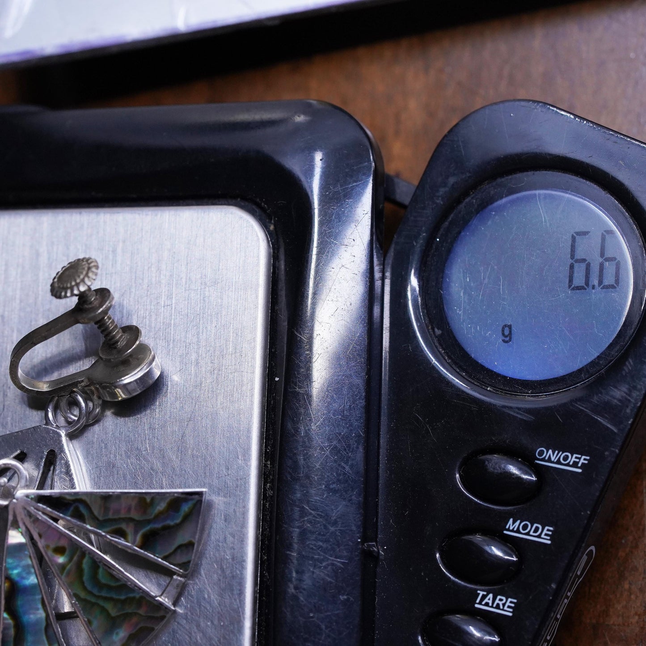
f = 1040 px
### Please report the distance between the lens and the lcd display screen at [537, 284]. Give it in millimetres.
Around 124 mm.

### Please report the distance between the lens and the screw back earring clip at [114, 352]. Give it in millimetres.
Around 127 mm.

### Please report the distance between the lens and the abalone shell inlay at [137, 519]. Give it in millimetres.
Around 123 mm.

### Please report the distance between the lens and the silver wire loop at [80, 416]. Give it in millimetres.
Around 128 mm.

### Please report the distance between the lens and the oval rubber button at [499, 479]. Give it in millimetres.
Around 119 mm.

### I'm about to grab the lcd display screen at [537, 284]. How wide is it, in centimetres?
Around 2.5 cm across.

